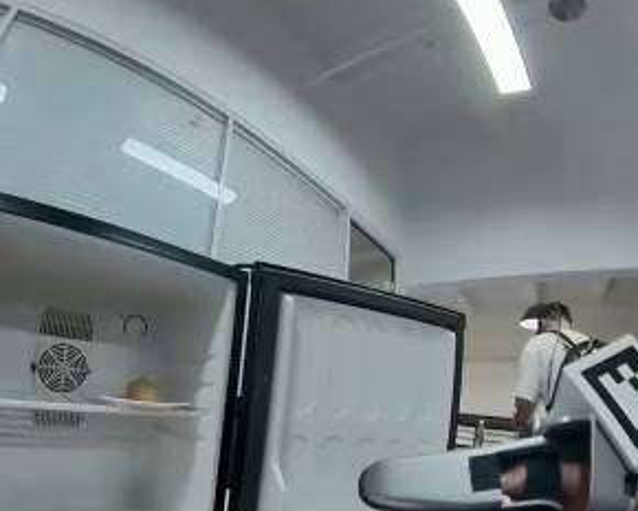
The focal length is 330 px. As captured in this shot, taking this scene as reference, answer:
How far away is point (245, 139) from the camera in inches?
71.69

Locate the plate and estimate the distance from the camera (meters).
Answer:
(146,406), 0.356 meters

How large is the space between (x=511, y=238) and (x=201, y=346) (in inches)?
118.11

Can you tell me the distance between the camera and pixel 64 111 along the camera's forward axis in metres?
1.030

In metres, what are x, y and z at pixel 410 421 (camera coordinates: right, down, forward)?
(0.163, 0.259, 0.513)

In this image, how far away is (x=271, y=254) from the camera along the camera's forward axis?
178.1cm

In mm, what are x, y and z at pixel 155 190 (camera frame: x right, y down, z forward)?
(-634, -293, 1274)

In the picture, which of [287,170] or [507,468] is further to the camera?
[287,170]

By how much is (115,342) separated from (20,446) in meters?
0.241

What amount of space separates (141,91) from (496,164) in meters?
2.952

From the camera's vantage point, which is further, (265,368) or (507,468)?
(265,368)

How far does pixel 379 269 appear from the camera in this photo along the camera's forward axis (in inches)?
125.53

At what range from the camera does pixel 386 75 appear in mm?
2918

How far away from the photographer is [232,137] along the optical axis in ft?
5.690

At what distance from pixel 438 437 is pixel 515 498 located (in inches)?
17.53

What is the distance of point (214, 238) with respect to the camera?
4.820 ft

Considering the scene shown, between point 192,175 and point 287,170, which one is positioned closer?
point 192,175

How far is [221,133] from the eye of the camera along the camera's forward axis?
5.521ft
